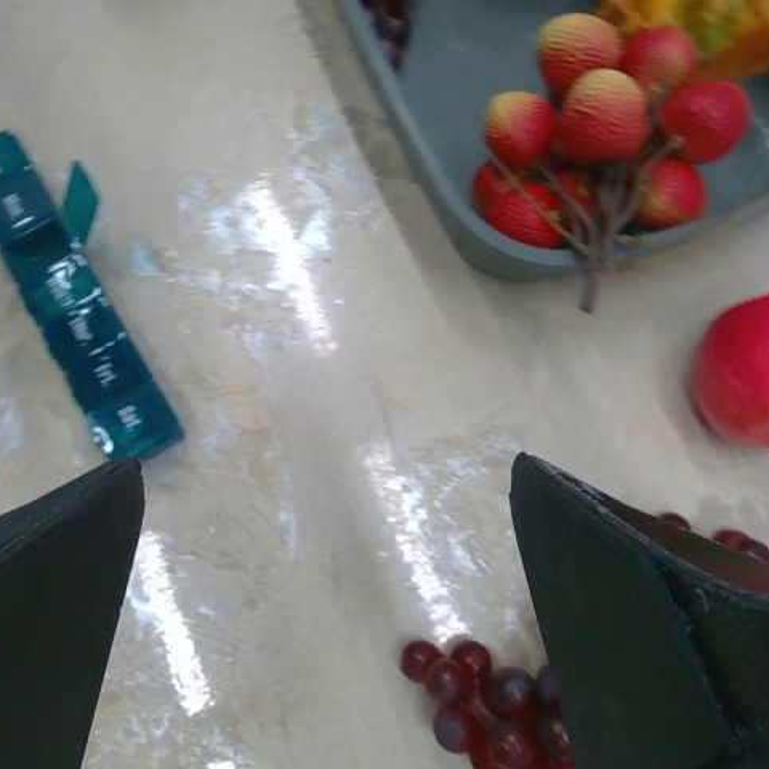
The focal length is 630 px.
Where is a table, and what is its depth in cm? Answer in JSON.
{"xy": [287, 513], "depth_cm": 32.9}
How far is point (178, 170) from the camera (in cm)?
37.7
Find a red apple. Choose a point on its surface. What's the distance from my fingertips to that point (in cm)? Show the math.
Where the fingertips would meet: pixel (325, 470), depth ≈ 14.9 cm
Red apple: pixel (768, 369), depth ≈ 28.4 cm
Forward = object depth - fingertip depth = 28.4 - 14.9 = 13.5 cm
Right of the fingertips ≈ 20.0 cm
Down from the fingertips ≈ -2.9 cm
Distance = sqrt(forward^2 + right^2 + down^2) = sqrt(13.5^2 + 20.0^2 + (-2.9)^2) = 24.3 cm
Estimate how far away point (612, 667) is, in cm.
9.6
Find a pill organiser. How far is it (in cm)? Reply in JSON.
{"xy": [63, 305], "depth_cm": 33.1}
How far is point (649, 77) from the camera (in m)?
0.306
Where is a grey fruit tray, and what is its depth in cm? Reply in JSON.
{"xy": [511, 257], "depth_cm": 29.7}
